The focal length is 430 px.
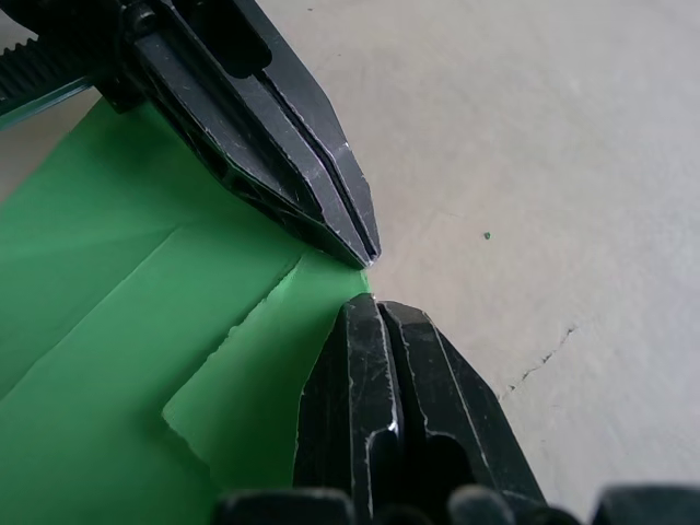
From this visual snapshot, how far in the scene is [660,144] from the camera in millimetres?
137

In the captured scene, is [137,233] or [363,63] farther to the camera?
[363,63]

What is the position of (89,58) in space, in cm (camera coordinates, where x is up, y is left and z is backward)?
(4.6, 6.0, -9.7)

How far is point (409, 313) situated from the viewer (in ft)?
0.291

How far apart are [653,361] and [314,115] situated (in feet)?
0.332

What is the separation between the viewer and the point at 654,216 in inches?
4.85

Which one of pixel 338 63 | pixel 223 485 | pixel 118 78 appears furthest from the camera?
pixel 338 63

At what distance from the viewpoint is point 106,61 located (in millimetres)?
98

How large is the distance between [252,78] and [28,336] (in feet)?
0.259

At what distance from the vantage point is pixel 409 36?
15.8 centimetres

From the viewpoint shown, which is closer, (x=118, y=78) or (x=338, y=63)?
(x=118, y=78)

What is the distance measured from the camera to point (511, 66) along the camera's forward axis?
15.2 centimetres

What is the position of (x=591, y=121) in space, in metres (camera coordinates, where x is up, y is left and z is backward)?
(0.046, -0.080, -0.140)

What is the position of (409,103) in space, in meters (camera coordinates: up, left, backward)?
(0.052, -0.020, -0.142)

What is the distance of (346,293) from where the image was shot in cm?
10.8

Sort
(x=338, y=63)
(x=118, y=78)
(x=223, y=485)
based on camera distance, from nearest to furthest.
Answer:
(x=223, y=485) < (x=118, y=78) < (x=338, y=63)

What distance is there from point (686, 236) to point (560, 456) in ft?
0.249

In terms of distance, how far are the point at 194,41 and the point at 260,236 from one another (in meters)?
0.048

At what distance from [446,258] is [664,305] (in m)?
0.058

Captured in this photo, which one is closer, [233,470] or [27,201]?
[233,470]

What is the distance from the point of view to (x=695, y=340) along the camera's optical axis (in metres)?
0.106

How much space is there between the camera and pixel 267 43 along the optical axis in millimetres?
98

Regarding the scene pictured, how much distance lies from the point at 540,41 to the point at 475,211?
0.086m
